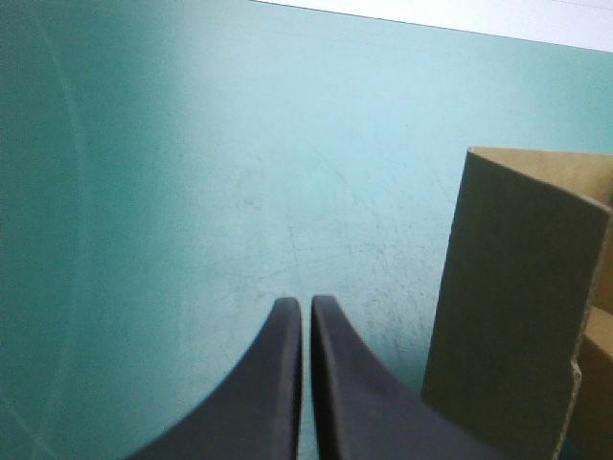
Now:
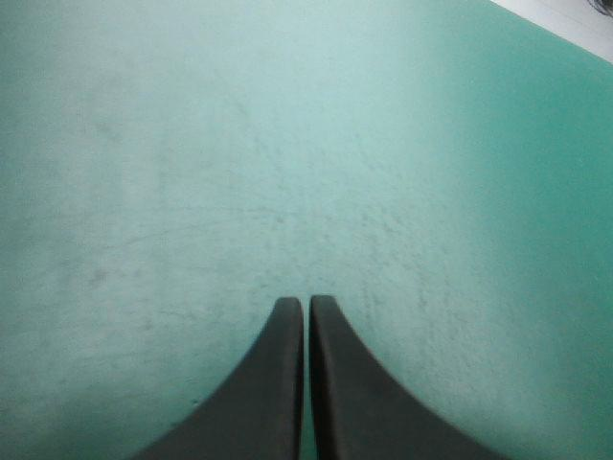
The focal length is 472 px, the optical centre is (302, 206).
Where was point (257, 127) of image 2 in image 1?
[354, 186]
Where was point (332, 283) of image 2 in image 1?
[433, 297]
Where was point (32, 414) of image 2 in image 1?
hidden
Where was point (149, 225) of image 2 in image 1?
[286, 262]
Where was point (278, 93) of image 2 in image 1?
[367, 159]
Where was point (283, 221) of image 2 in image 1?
[383, 252]
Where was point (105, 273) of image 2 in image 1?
[262, 295]
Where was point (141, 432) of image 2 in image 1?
hidden
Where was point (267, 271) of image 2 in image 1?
[376, 289]
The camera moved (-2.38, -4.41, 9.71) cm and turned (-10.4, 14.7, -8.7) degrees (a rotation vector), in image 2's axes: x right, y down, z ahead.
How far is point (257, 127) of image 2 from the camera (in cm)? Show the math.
In image 1: (354, 186)
Lens distortion: small
Without the rotation = (354, 186) rotated by (10.4, -14.7, 8.7) degrees = (241, 97)
Parallax in y = 97 - 127 = -30 px
Pixels from centre = 97 - 206 = -109 px
Depth = (focal length × move down - pixels from centre × move ahead) / parallax = (472 × (-4.41) - (-109) × 9.71) / (-30) = (-2081.52 - (-1058.39)) / (-30) = -1023.13 / (-30) = 34.1 cm
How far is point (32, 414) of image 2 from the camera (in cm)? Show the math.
In image 1: hidden, so can't triangulate
Depth by eye ≈ 20.8 cm
